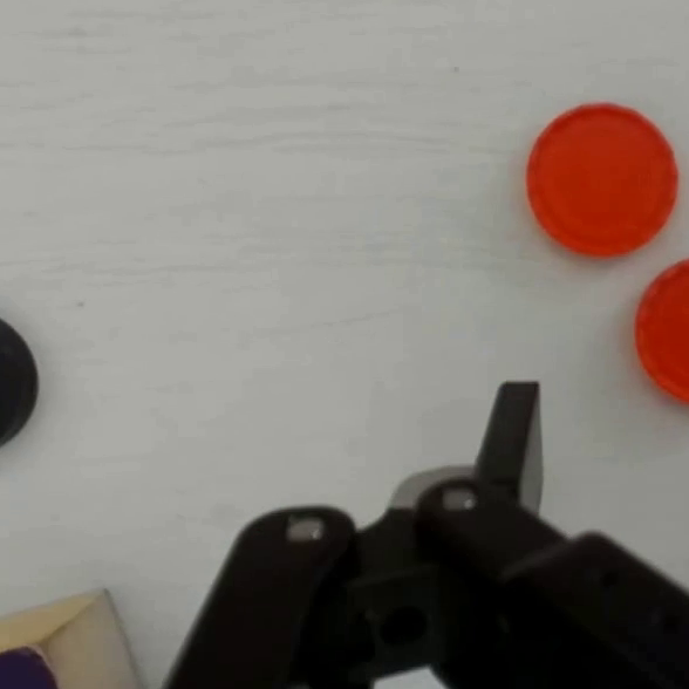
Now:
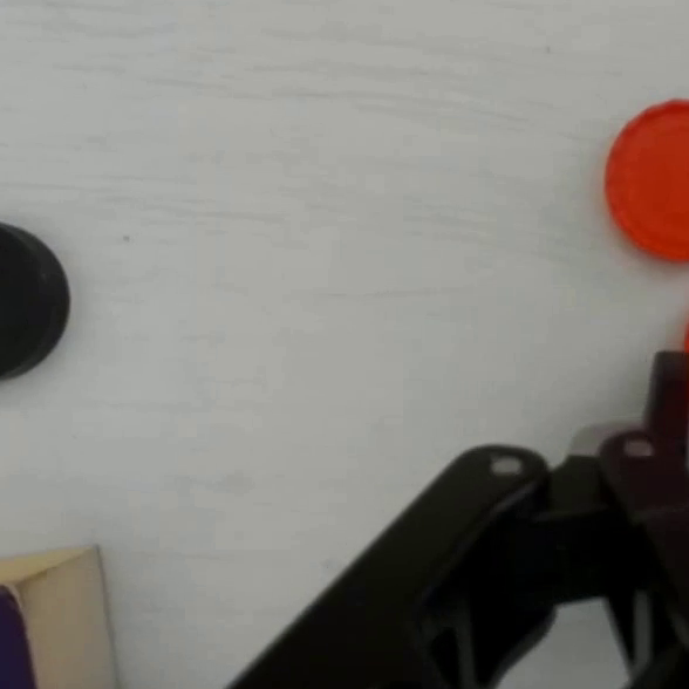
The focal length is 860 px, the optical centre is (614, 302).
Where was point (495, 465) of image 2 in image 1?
on the gripper
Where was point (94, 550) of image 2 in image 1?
[103, 594]
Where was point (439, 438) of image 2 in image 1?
[407, 449]
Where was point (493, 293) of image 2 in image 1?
[437, 309]
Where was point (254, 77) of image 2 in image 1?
[175, 133]
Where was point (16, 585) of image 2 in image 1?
[40, 644]
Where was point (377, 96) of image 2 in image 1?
[298, 136]
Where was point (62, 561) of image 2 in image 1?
[76, 612]
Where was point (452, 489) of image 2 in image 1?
on the gripper
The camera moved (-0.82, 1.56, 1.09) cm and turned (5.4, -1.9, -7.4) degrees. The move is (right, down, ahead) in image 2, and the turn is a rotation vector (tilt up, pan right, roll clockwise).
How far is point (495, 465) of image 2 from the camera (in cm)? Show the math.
Same point in image 1: it moves with the camera, so can't triangulate
Depth by eye ≈ 11.9 cm
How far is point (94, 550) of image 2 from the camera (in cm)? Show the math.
Same point in image 1: (103, 594)
Lens distortion: small
Corrected for the turn = (103, 594) rotated by (-5.4, 1.9, 7.4) degrees = (86, 612)
Parallax in y = 612 - 550 = 62 px
Pixels from centre = 612 - 302 = 310 px
Depth = (focal length × move down - pixels from centre × move ahead) / parallax = (860 × 1.56 - 310 × 1.09) / 62 = (1341.6 - 337.9) / 62 = 1003.7 / 62 = 16.2 cm
